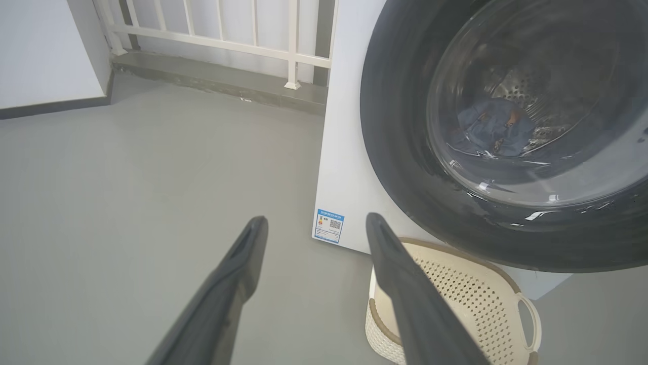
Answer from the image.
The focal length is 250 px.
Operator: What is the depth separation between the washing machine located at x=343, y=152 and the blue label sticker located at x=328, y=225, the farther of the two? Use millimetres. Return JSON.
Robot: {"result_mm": 123}
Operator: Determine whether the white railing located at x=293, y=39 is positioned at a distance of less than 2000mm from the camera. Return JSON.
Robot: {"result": true}
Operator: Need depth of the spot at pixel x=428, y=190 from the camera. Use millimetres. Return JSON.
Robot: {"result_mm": 414}
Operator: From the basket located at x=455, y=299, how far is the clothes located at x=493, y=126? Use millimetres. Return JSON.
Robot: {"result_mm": 373}
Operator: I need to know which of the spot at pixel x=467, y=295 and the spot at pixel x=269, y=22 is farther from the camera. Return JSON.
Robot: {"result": "spot at pixel x=269, y=22"}
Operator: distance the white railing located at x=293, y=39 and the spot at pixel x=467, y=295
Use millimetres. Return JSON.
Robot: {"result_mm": 1033}
